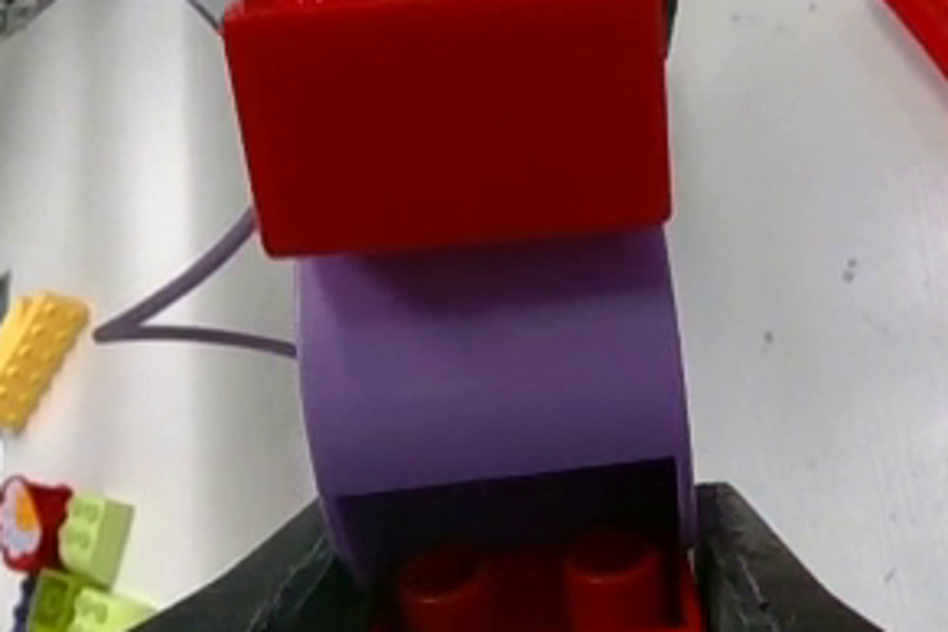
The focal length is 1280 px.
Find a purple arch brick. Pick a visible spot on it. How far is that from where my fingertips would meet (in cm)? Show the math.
Where the fingertips would meet: pixel (543, 500), depth ≈ 14.9 cm
Purple arch brick: pixel (493, 389), depth ≈ 10.6 cm
Ahead = object depth − fingertip depth = 10.6 − 14.9 = -4.3 cm
Right of the fingertips ≈ -0.3 cm
Down from the fingertips ≈ -1.5 cm
Total distance = √(ahead² + right² + down²) = √((-4.3)² + (-0.3)² + (-1.5)²) = 4.6 cm
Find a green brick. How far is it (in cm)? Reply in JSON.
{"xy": [96, 526], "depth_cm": 71.6}
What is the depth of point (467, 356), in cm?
10.5
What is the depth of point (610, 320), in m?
0.108
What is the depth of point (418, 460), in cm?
10.7
